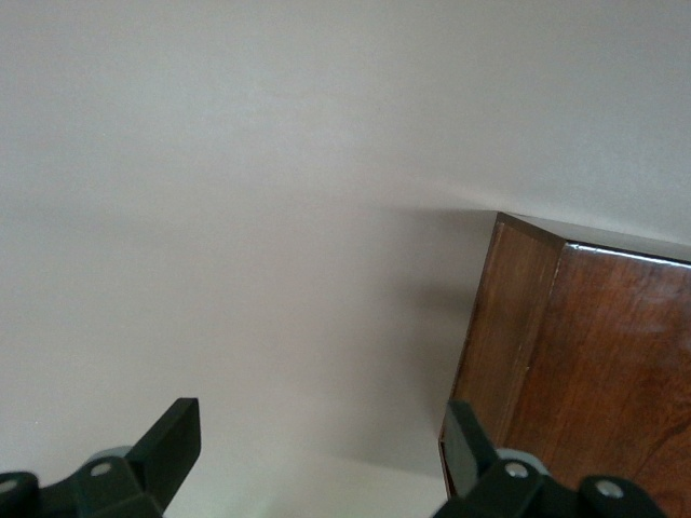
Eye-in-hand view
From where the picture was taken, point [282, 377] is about 61.3 cm away.
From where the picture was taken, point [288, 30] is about 50.6 cm away.
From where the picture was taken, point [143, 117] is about 54.6 cm away.
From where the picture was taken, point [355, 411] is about 61.5 cm away.
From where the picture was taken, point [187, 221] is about 57.2 cm away.
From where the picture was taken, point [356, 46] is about 50.3 cm away.
